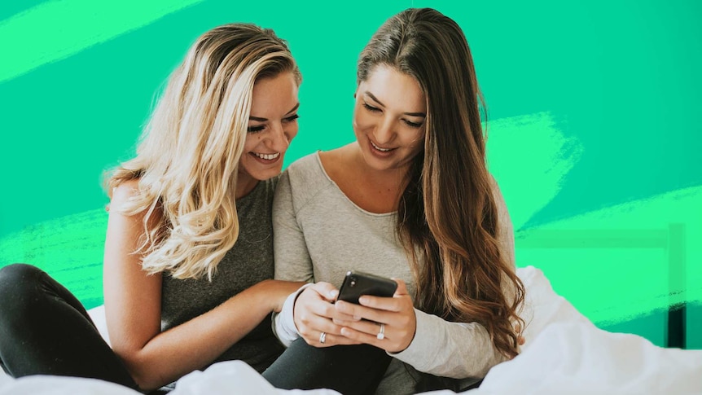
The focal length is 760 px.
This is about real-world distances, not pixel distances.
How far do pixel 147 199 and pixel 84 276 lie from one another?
131 cm

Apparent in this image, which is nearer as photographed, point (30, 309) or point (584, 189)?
point (30, 309)

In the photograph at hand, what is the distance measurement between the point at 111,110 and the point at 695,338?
6.69ft

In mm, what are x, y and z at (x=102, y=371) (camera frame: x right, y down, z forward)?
(-424, 297, 1292)

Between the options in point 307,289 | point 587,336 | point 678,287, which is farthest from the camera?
point 678,287

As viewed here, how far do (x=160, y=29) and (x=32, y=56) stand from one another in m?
0.45

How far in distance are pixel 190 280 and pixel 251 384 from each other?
1.71ft

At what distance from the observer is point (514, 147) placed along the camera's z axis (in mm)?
2432

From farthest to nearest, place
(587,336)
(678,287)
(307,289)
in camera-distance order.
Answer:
(678,287)
(307,289)
(587,336)

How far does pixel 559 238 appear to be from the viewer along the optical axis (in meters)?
2.45

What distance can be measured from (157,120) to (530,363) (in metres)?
0.88

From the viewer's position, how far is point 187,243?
4.67 feet

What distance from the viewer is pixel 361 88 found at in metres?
1.52

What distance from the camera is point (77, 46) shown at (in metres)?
2.51

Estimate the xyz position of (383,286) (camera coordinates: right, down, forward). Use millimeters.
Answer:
(55, 148, 1264)

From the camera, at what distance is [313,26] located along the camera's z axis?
2.44 metres

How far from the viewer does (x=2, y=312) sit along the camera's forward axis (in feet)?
4.18

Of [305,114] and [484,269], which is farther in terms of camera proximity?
[305,114]

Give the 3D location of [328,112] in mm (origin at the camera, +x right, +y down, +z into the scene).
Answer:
(-72, -272, 2432)

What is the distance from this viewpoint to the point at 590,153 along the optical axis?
2.42 meters

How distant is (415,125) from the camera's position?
1.47 metres

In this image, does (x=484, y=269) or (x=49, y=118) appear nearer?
(x=484, y=269)

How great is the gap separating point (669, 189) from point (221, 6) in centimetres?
155
